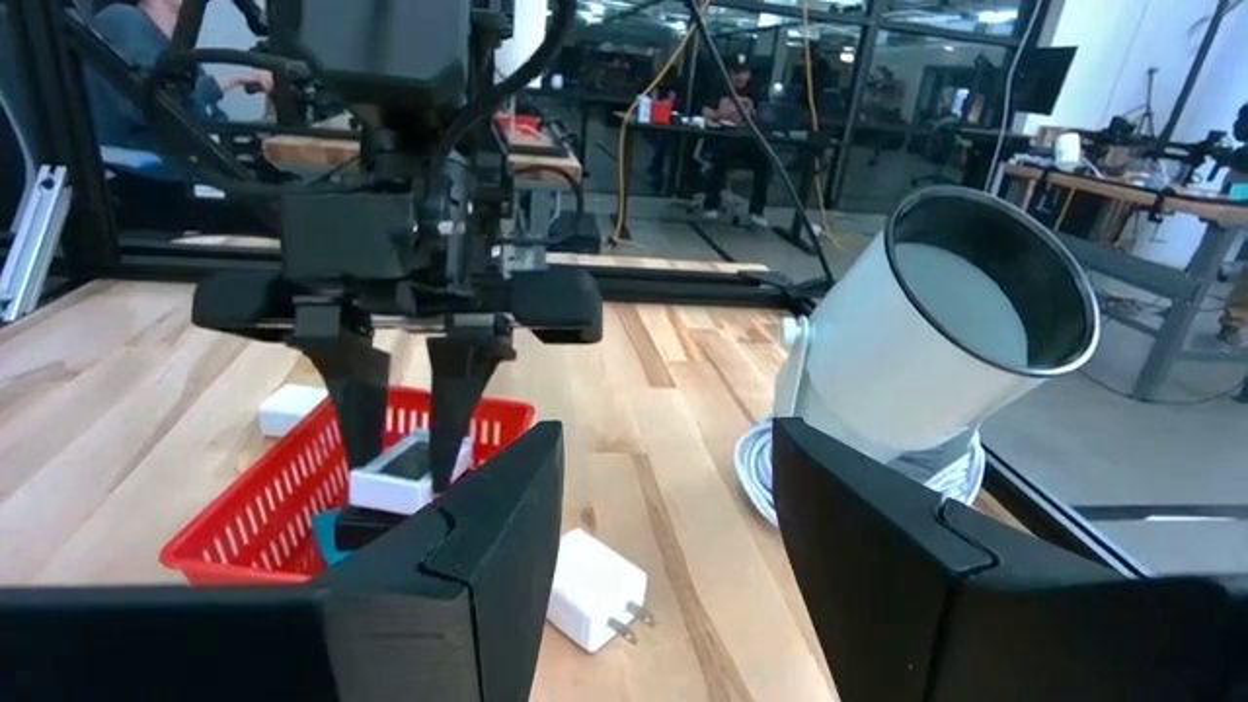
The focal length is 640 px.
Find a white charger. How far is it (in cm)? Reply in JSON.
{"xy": [599, 582], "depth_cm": 28.7}
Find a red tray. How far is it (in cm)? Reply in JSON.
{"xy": [244, 545], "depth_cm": 27.7}
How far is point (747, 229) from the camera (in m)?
4.360
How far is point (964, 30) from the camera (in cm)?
412.6
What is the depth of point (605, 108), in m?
4.058
